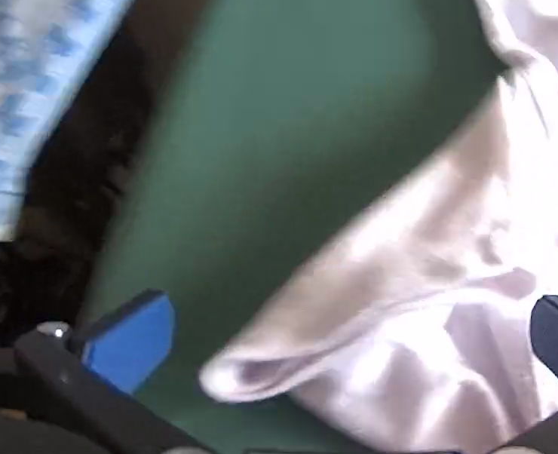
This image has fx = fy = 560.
The surface at 168,226 from the surface at 364,368, distance? Tell me briefly.
Looks like 11.5 cm.

What is the distance between the camera and the surface at 167,202? Answer in a sentence.
The surface at 167,202 sits about 25.4 cm away.

Depth reading at the surface at 177,171? Answer in a sentence.
It's 26.4 cm away.

The surface at 44,384 or the surface at 168,226, which one's closer? Answer in a sentence.
It looks like the surface at 44,384 is nearer.

The surface at 364,368 further away than the surface at 256,234?
No.

Please verify whether the lens is less than 60 cm from the surface at 406,115.
Yes.

